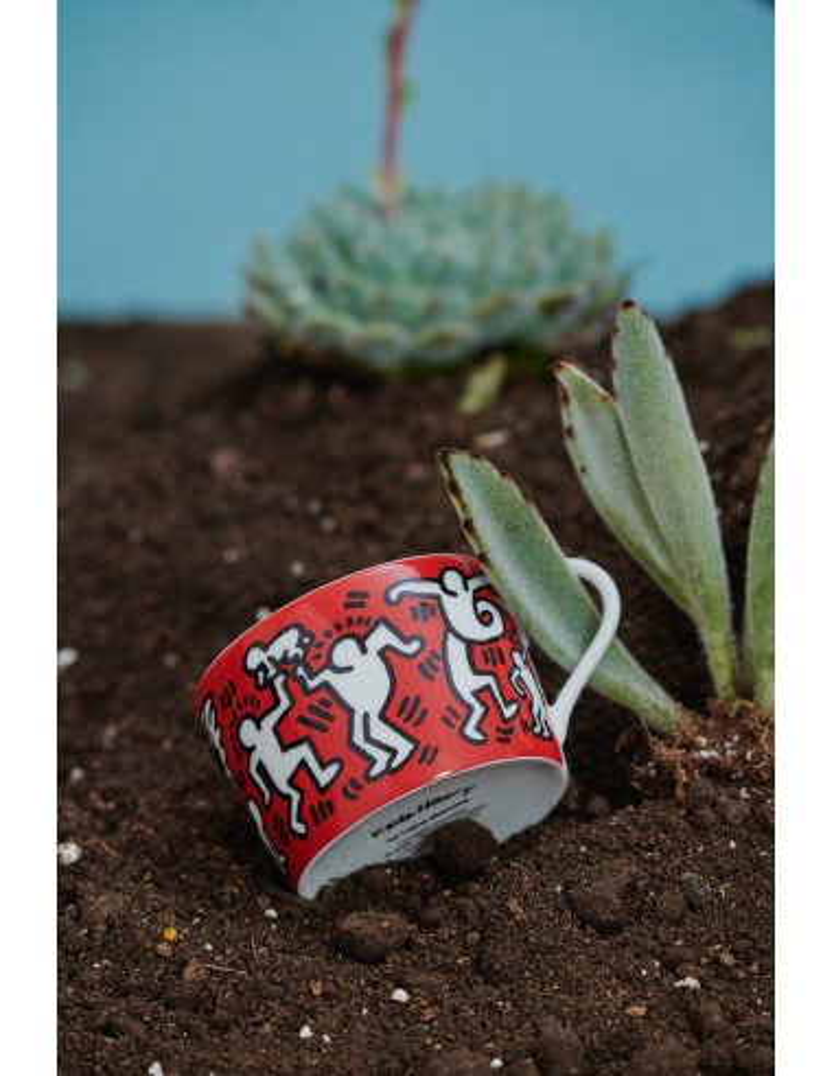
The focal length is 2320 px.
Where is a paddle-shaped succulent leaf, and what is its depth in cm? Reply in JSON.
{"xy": [655, 482], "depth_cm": 65.6}
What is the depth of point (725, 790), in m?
0.64
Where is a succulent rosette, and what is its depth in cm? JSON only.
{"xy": [434, 281], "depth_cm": 96.4}
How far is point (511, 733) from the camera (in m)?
0.62
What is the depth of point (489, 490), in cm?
63.0
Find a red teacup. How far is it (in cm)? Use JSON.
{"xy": [390, 716], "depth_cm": 60.7}
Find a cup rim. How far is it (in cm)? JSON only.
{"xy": [318, 591], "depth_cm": 61.6}
